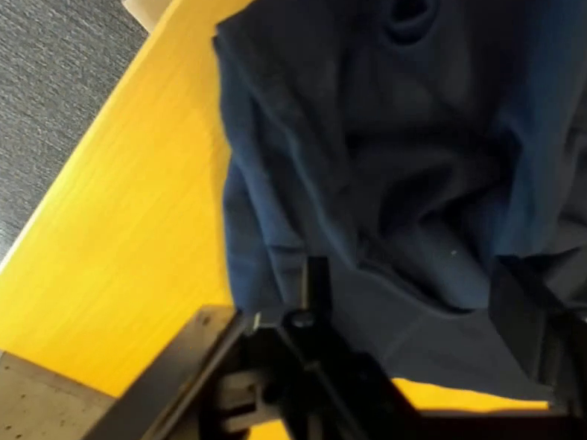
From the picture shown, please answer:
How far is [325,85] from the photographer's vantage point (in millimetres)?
197

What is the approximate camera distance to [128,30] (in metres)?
1.000

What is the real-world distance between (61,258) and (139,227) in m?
0.052

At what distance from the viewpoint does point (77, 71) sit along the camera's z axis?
105.2 centimetres

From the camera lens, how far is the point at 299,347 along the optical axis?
0.114 metres

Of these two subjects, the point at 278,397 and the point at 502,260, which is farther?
the point at 502,260

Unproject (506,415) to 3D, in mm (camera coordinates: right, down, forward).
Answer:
(38, 35, 95)

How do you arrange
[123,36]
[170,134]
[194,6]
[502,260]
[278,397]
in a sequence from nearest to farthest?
[278,397] < [502,260] < [194,6] < [170,134] < [123,36]

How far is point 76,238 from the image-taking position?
0.305 meters

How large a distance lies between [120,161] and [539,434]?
234 mm

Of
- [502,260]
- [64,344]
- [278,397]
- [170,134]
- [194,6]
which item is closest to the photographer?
[278,397]

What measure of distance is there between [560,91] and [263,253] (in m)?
0.134

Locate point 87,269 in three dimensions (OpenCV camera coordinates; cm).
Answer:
(-11.7, 2.9, 31.8)

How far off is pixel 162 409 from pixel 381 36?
0.499 ft

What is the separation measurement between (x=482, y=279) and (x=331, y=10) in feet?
0.397

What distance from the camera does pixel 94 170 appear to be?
0.912 feet

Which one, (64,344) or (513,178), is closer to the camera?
(513,178)

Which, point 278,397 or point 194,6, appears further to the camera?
point 194,6

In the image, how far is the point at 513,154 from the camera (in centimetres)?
20.8

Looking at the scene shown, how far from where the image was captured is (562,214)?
0.718 feet

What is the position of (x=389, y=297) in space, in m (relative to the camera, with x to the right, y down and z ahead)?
(0.043, 0.035, 0.242)

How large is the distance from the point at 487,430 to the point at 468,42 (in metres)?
0.148

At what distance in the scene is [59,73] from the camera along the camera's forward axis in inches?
41.70
